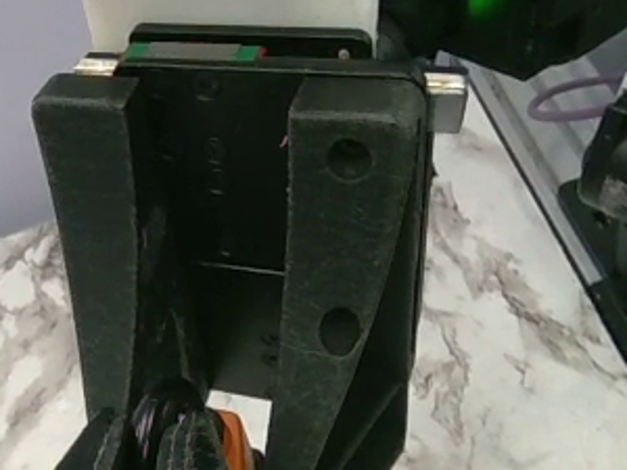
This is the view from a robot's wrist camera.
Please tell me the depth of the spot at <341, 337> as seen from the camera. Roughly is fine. 15 cm.
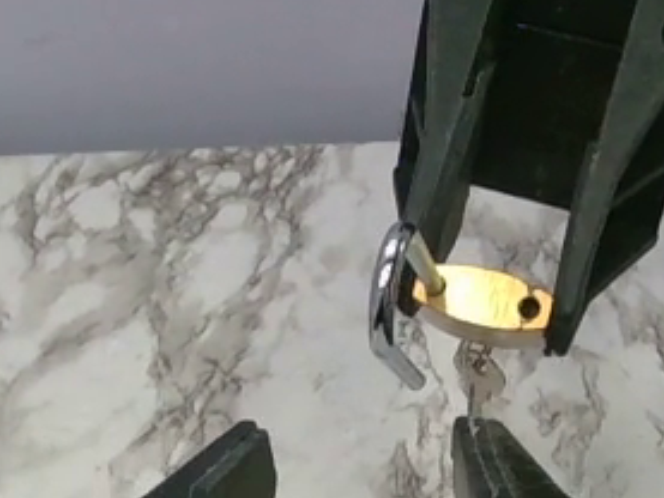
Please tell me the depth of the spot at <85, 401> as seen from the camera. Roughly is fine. 57 cm.
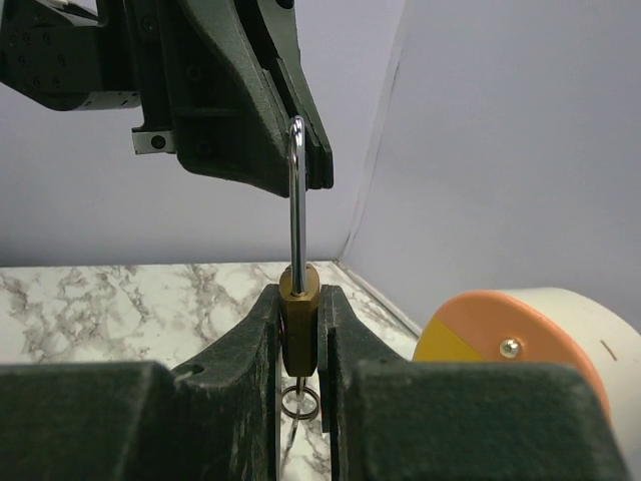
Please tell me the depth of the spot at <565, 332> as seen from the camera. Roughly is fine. 39 cm.
